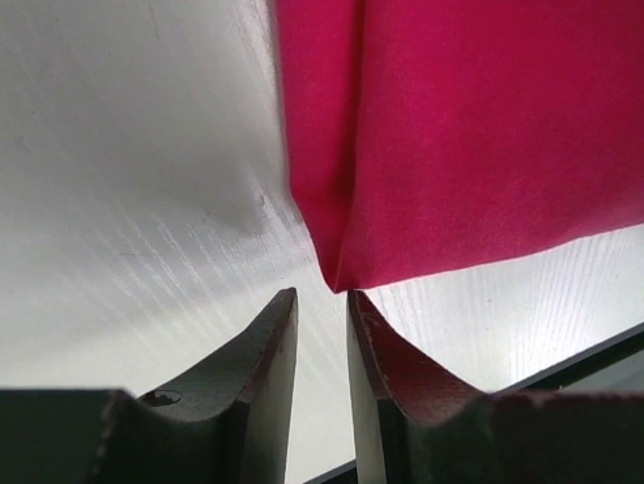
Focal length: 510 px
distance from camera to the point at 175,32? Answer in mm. Approximately 105 mm
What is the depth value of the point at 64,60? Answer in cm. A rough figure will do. Approximately 10 cm
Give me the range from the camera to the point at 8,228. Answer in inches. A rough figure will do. Approximately 5 in
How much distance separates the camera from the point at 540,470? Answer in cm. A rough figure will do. Approximately 3 cm
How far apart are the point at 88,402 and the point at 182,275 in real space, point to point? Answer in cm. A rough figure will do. Approximately 12 cm
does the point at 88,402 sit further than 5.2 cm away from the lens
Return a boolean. False
